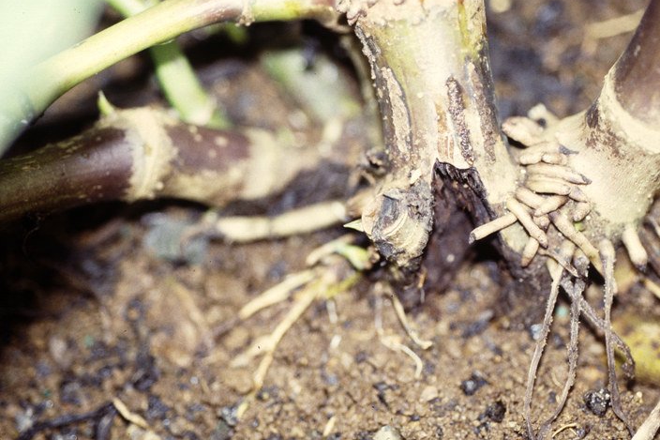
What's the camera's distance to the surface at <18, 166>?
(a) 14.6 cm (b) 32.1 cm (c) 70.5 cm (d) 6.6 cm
a
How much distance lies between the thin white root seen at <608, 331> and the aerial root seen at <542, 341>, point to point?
1.3 cm
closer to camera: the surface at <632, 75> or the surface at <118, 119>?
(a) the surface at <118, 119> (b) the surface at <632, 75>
b
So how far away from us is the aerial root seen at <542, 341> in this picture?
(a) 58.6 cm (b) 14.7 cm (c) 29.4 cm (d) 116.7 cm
b
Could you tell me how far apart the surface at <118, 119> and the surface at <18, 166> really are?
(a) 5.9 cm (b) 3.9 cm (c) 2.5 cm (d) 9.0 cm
c
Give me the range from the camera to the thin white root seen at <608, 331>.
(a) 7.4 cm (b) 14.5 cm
b
